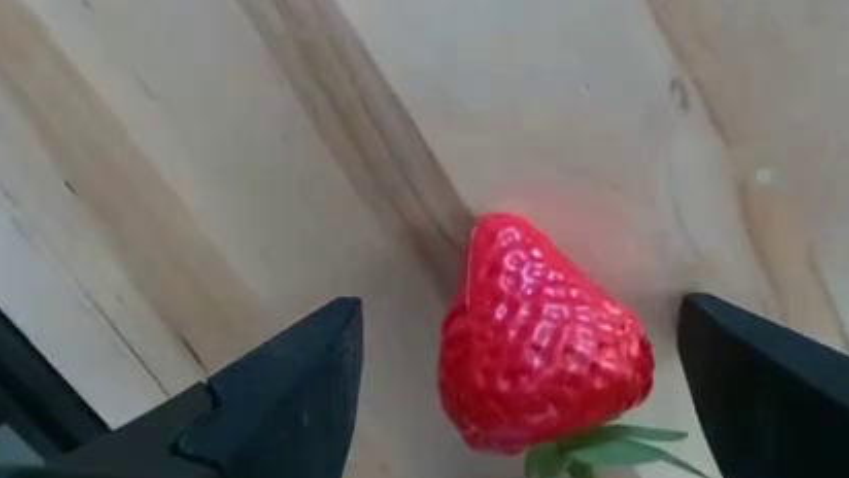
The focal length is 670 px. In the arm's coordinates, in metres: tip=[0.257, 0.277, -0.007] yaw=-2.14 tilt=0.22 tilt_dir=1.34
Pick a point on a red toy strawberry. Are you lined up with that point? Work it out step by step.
Red toy strawberry: pixel (545, 345)
Going straight down, the gripper lands at: (535, 317)
Error right in the picture: about 0.003 m
Error up in the picture: about 0.009 m, after correcting for the viewing angle (in raw pixels, the point is below the landing spot)
Picture right, in the arm's axes = (cos(yaw), sin(yaw)) = (cos(-2.14), sin(-2.14)) = (-0.539, -0.842)
Picture up, in the arm's axes = (-sin(yaw), cos(yaw)) = (0.842, -0.539)
Move = error right * picture right + error up * picture up = 0.003 * (-0.539, -0.842) + 0.009 * (0.842, -0.539) = (0.006, -0.007) m
Target = tip + move = (0.257, 0.277) + (0.006, -0.007) = (0.263, 0.270) m
Length of the move = sqrt(0.006^2 + (-0.007)^2) = 0.009 m
Lined up (within 0.02 m)? 0.009 < 0.02, so yes
